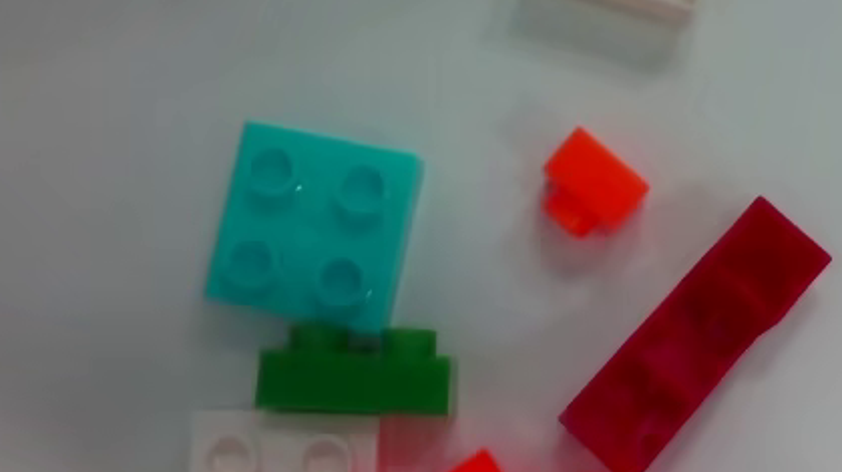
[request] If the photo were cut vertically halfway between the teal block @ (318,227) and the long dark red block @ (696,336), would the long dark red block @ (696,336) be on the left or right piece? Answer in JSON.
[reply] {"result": "right"}
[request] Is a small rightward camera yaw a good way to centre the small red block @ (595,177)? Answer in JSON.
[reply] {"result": "yes"}
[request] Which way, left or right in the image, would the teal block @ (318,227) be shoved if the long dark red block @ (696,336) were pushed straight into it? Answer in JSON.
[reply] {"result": "left"}
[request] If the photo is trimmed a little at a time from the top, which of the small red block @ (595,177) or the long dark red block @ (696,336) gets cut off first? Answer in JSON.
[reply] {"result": "the small red block"}
